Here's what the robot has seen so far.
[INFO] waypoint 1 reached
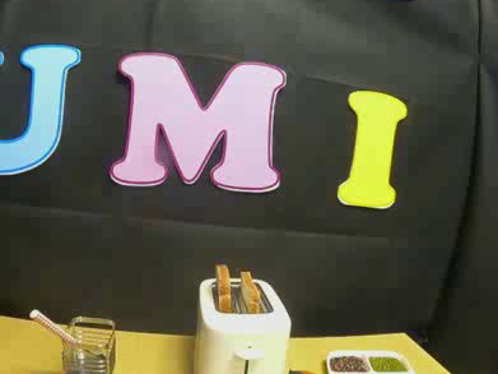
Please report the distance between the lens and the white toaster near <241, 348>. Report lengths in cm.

49.6

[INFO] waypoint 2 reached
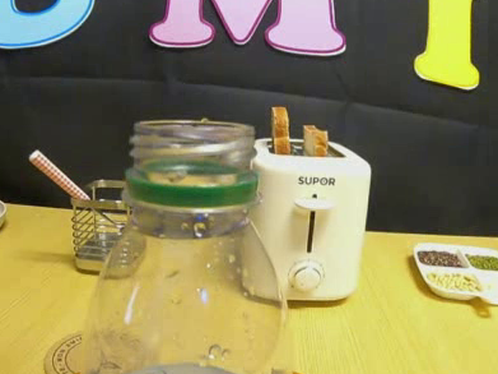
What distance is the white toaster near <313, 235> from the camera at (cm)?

38.8

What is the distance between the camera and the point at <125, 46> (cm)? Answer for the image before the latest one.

77.3

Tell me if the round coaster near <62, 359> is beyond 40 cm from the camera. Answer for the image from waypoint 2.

No.

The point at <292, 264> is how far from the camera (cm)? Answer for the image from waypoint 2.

40.1

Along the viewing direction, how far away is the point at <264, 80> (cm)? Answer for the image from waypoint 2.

69.2

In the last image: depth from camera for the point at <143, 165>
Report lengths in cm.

9.5

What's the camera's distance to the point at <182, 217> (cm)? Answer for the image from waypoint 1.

81.9

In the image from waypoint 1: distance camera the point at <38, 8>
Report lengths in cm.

72.6

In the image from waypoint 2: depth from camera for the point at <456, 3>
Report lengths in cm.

68.5

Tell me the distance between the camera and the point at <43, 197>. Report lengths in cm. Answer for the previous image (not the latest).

75.3

